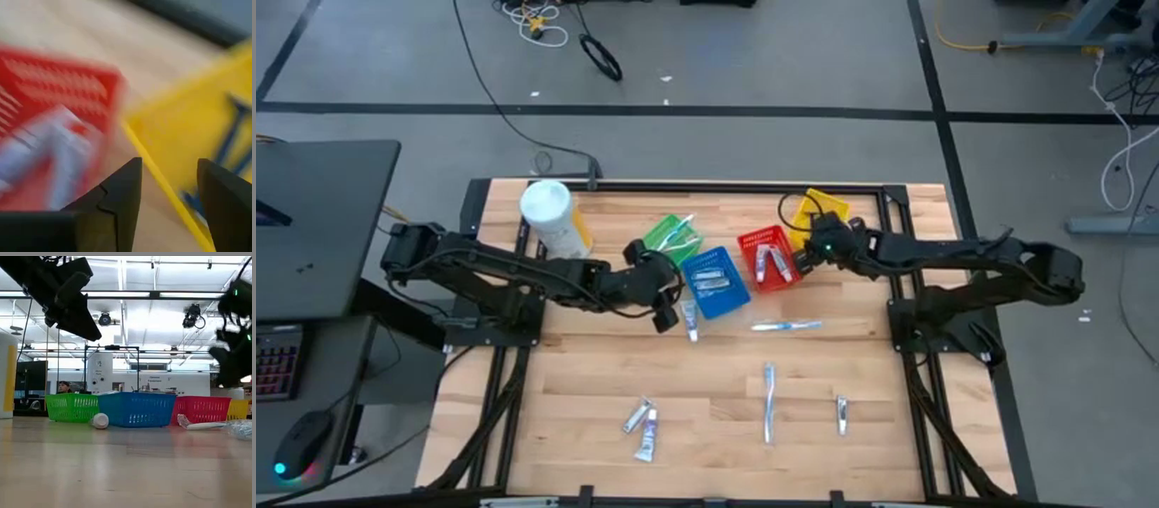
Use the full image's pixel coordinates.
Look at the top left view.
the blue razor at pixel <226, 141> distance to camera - 20.5 cm
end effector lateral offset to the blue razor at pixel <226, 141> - right: 5.6 cm
